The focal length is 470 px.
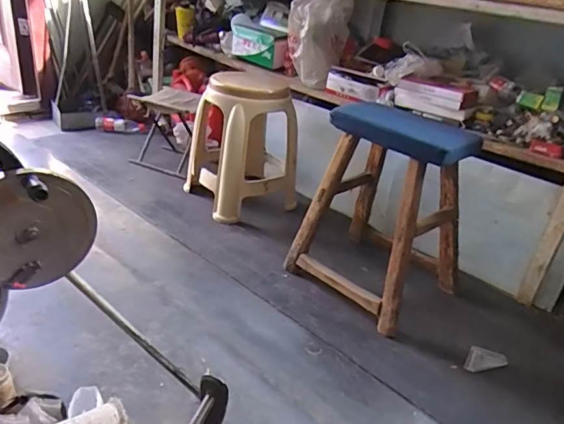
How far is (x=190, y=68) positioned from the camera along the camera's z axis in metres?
1.995

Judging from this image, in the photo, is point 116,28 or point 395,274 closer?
point 395,274

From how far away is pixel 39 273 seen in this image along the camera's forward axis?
23.92 inches

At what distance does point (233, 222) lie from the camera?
1443 millimetres

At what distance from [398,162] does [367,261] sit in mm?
305

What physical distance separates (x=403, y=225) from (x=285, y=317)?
0.350 metres

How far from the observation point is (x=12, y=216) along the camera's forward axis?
56.2 cm

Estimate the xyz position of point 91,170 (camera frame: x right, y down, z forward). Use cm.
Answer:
(-63.2, -13.7, 157.1)

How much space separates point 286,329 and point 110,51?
154.6 centimetres

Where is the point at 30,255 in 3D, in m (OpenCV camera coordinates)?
(-0.316, 0.054, 0.593)

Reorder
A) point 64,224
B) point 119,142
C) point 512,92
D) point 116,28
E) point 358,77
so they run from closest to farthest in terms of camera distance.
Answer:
1. point 64,224
2. point 512,92
3. point 358,77
4. point 119,142
5. point 116,28

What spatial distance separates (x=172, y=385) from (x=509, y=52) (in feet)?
4.032

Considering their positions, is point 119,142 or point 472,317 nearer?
point 472,317

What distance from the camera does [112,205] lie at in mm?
1409

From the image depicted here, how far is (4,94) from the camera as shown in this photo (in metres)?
2.155

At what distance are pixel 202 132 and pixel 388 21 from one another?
0.701 meters

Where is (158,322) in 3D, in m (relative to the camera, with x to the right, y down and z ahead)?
(-0.270, 0.241, 1.035)

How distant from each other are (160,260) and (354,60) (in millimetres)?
925

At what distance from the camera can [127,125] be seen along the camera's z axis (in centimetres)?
190.6

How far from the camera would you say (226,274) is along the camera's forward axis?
1221mm

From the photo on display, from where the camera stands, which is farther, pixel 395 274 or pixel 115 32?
pixel 115 32

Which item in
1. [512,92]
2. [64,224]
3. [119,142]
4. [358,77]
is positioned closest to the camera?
[64,224]

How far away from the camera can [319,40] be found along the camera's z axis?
1.481 metres
